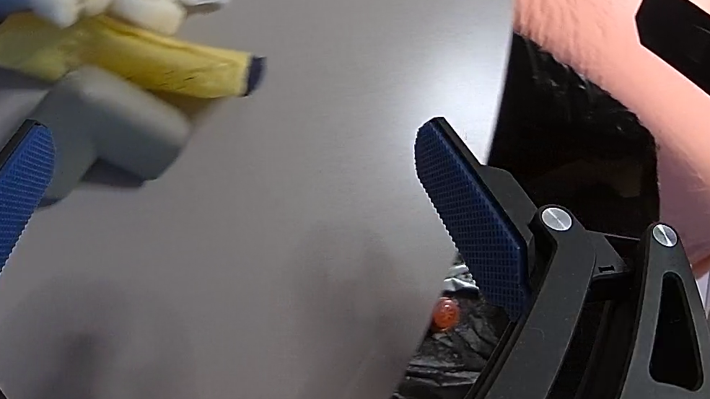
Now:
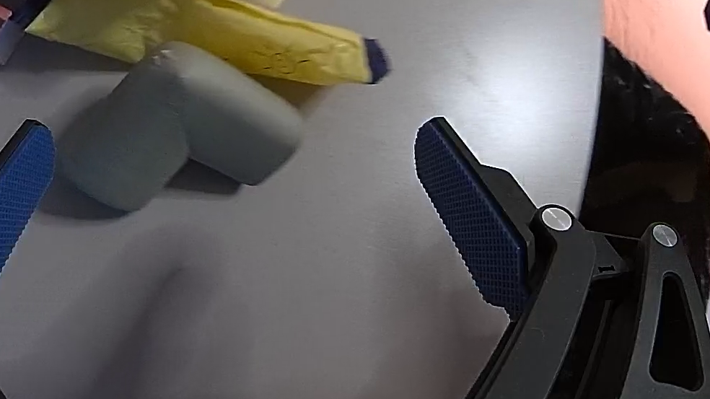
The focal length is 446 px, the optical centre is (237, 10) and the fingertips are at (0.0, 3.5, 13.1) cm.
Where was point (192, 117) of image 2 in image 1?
[93, 124]
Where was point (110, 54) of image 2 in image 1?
[37, 76]
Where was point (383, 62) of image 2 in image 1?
[258, 77]
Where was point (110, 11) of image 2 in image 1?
[38, 41]
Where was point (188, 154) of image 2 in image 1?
[97, 155]
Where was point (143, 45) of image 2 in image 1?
[63, 67]
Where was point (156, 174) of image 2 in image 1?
[73, 171]
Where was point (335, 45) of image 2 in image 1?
[215, 65]
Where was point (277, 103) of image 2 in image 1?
[169, 113]
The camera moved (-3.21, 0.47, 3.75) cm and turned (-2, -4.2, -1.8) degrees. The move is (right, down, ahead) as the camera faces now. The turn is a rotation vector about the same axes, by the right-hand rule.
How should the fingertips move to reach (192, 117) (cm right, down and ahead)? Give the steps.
Same point in image 1: (93, 124)
Lens distortion: too large to triangulate
Depth by eye: about 13.2 cm
Right of the camera = (x - centre x) * depth / focal length = (192 - 237) * 13.2 / 446 = -1.3 cm
Down from the camera = (y - centre y) * depth / focal length = (117 - 10) * 13.2 / 446 = 3.2 cm
Offset = (right, down, depth) - fingertips = (-1.3, 3.2, 13.2) - (0.0, 3.5, 13.1) = (-1.3, -0.3, 0.1) cm
Between the fingers? yes
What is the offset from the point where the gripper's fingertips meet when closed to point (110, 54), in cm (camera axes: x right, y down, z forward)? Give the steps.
Same point in image 1: (37, 76)
Lens distortion: too large to triangulate
Depth by eye: about 17.1 cm
Right of the camera: about -5.1 cm
Down from the camera: about 1.7 cm
Offset = (right, down, depth) - fingertips = (-5.1, 1.7, 17.1) - (0.0, 3.5, 13.1) = (-5.1, -1.8, 4.0) cm
Between the fingers? no
